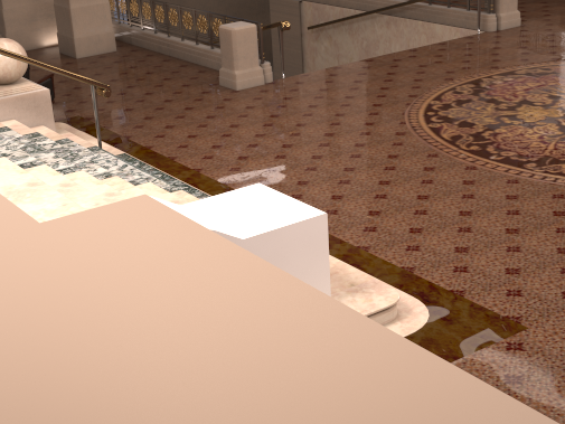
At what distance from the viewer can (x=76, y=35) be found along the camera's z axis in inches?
610

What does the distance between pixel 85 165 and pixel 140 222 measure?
259 centimetres

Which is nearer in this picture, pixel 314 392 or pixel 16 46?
pixel 314 392

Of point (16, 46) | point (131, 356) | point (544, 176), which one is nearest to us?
point (131, 356)

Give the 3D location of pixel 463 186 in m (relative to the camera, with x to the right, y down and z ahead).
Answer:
(1.68, -0.24, 9.20)

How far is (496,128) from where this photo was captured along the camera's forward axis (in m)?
10.8

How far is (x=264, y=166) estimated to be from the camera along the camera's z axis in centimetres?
1010

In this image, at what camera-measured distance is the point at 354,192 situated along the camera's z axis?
9208mm

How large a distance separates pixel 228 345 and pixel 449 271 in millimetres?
3253

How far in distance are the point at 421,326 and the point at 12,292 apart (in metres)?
2.81

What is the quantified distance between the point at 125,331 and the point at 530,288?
3478 mm

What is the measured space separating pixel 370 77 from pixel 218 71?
2.30 metres

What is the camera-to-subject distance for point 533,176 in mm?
9366

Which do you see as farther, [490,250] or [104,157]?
[104,157]

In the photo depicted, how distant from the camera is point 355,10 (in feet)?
59.1

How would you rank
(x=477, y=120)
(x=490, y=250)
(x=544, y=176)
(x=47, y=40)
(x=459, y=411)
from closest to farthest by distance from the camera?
(x=459, y=411) → (x=490, y=250) → (x=544, y=176) → (x=477, y=120) → (x=47, y=40)

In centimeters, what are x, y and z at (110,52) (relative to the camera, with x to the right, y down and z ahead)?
(-278, -257, 1588)

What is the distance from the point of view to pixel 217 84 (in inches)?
529

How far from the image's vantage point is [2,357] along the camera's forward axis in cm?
465

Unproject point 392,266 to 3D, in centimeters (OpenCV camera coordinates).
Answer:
(85, 43, 764)

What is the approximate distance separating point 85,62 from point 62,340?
1113 cm

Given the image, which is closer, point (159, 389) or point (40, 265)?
point (159, 389)

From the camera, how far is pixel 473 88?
12431 mm
